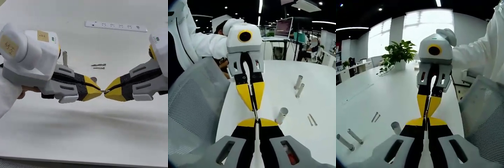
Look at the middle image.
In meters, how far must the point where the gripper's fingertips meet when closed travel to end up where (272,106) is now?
0.122

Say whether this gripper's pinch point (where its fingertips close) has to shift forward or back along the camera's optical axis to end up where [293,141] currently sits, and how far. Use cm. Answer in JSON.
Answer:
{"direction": "back", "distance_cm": 8.2}

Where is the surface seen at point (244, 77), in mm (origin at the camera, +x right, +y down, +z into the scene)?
(-13, -11, 130)

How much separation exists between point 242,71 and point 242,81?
0.91 inches

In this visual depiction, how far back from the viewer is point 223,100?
28.5 cm

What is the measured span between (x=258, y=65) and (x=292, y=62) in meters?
0.514

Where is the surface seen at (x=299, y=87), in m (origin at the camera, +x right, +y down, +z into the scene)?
(0.203, 0.013, 0.274)

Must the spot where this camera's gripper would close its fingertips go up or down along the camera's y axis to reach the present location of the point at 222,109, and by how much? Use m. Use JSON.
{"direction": "down", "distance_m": 0.023}

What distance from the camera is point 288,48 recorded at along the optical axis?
68.45 inches

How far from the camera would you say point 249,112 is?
22.0 cm

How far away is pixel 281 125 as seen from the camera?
0.173 metres

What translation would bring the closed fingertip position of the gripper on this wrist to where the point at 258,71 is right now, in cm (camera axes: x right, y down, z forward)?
(0.5, -8.8, 1.5)

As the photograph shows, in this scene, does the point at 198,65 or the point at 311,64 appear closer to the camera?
the point at 198,65

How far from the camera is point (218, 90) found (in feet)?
0.921

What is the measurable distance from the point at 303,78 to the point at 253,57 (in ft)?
1.139

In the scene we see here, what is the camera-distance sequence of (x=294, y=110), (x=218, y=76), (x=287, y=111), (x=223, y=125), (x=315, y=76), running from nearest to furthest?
(x=287, y=111) → (x=223, y=125) → (x=294, y=110) → (x=218, y=76) → (x=315, y=76)

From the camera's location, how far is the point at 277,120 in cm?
17.0

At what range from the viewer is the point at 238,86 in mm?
122

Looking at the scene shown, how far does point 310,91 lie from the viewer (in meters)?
0.264

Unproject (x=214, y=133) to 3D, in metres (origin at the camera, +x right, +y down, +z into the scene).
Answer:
(-0.126, 0.164, 0.183)

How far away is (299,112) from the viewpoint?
0.643ft

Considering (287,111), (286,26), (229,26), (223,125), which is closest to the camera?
(229,26)

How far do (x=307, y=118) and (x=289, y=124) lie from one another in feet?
0.234

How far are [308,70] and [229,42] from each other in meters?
0.544

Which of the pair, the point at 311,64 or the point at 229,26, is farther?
the point at 311,64

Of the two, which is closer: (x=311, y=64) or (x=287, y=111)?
(x=287, y=111)

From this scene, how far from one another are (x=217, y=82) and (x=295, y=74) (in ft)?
1.345
